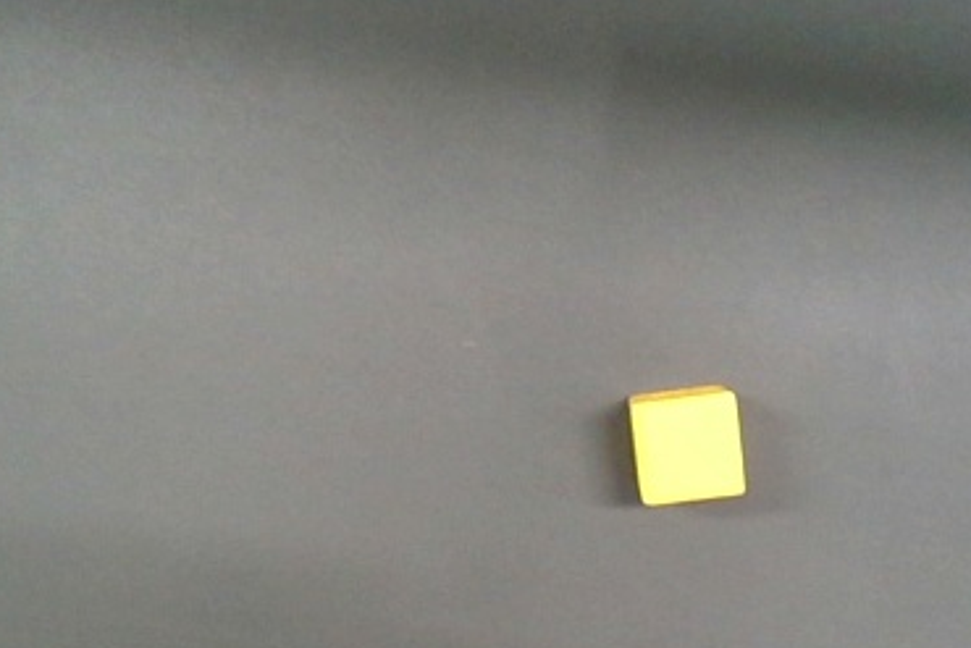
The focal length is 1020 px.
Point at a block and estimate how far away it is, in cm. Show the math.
Pixel: (683, 449)
Edges: (680, 390), (692, 502)
Apparent size = √((692 − 680)² + (502 − 390)²) = 113 px
Actual size ≈ 5.5 cm
Distance = focal length × actual size / apparent size = 1020 × 5.5 / 113 = 49.6 cm
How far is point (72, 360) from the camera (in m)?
0.556
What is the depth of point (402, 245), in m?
0.535
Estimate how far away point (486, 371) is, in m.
0.542
